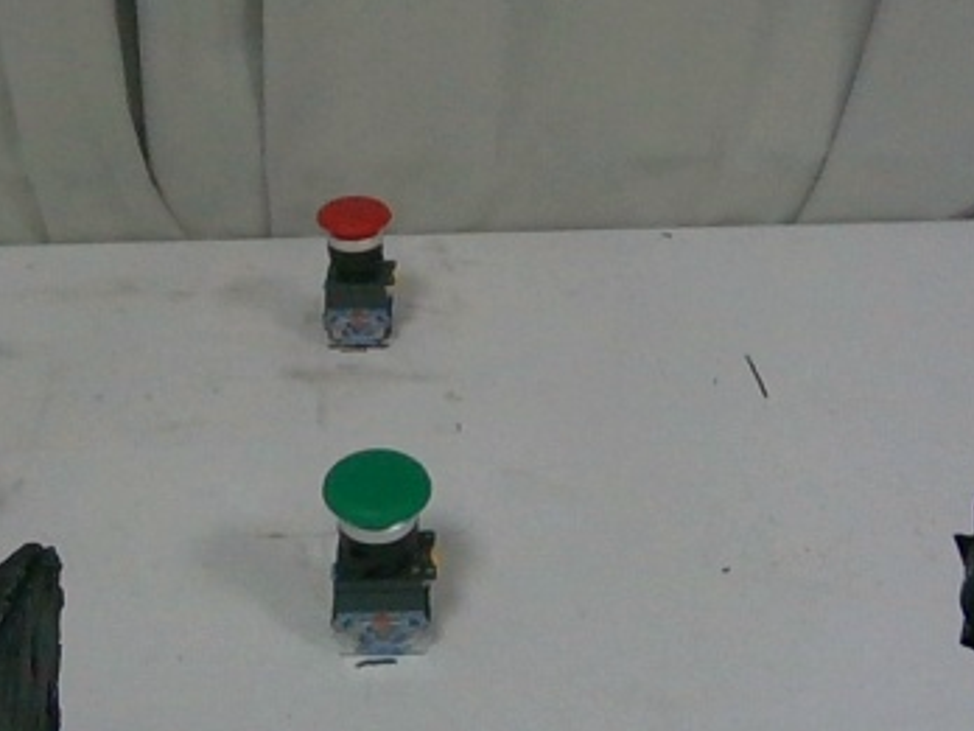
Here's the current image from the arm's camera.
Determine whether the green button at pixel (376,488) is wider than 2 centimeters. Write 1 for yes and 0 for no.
1

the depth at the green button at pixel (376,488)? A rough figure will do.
I'd estimate 38 centimeters.

